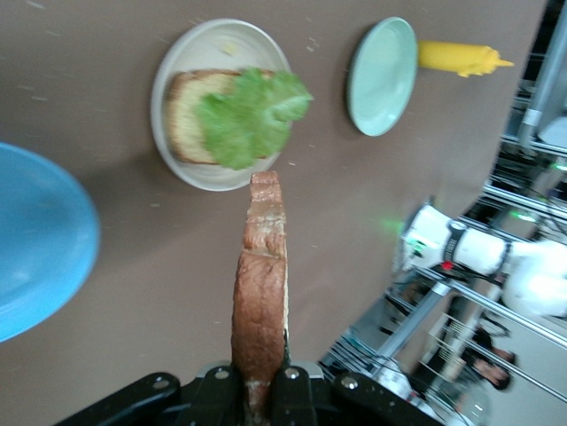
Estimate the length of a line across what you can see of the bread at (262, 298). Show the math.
True span ≈ 1.7 cm
Endpoints: (234, 297), (286, 299)
Span in the image = sqrt((286 - 234)^2 + (299 - 297)^2) = 52 px
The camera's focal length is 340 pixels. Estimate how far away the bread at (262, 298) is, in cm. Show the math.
Depth = focal length * true span / span in the image = 340 * 1.7 / 52 = 11.1 cm
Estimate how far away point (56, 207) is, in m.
0.33
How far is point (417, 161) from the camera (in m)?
0.90
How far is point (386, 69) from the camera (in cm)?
62.4
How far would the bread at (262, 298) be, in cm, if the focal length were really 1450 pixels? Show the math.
Depth = focal length * true span / span in the image = 1450 * 1.7 / 52 = 47.4 cm
